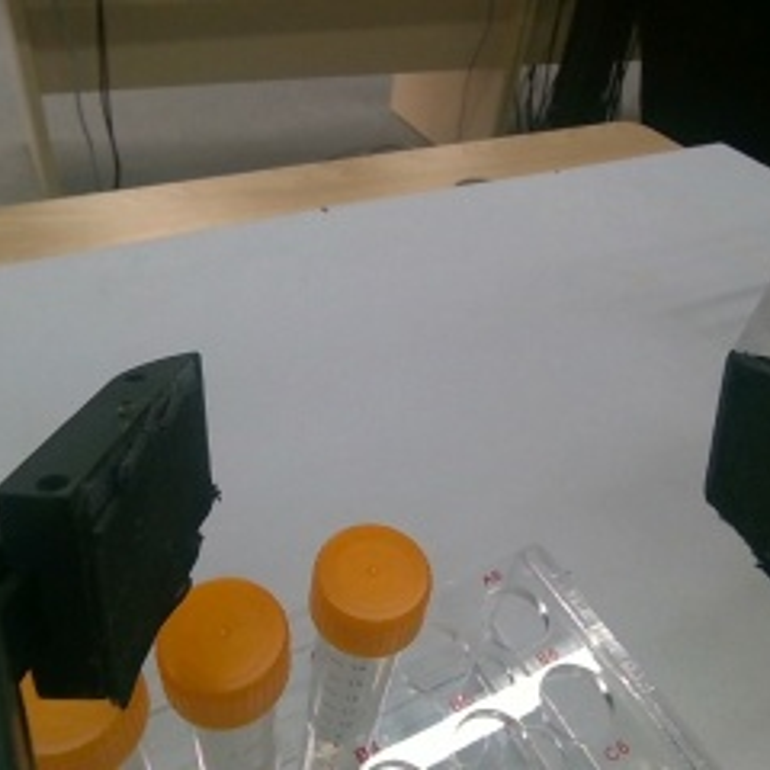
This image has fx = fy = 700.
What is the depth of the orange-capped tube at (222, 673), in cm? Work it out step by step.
Actual size ≈ 1.9 cm
Endpoints: (162, 673), (287, 673)
Size in pixels = 287 - 162 = 125 px
Depth = focal length * actual size / size in pixels = 700 * 1.9 / 125 = 10.6 cm
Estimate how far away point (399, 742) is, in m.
0.149
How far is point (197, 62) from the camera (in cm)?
146.4
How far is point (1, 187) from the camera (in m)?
1.743
